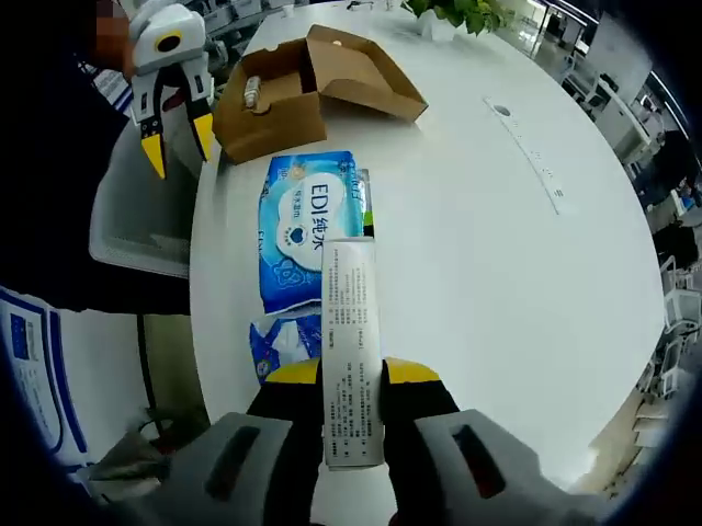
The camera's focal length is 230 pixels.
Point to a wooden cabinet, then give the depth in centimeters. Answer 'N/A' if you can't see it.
N/A

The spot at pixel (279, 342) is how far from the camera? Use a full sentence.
The spot at pixel (279, 342) has a depth from the camera of 17.2 centimetres.

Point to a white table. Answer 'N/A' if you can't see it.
(494, 252)

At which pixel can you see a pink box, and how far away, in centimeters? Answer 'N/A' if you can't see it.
N/A

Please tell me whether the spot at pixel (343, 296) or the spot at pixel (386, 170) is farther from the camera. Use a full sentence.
As for the spot at pixel (343, 296) and the spot at pixel (386, 170), the farther away is the spot at pixel (386, 170).

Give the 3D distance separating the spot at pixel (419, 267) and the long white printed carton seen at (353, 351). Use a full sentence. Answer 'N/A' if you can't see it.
As the crow flies, the spot at pixel (419, 267) to the long white printed carton seen at (353, 351) is 17.2 centimetres.

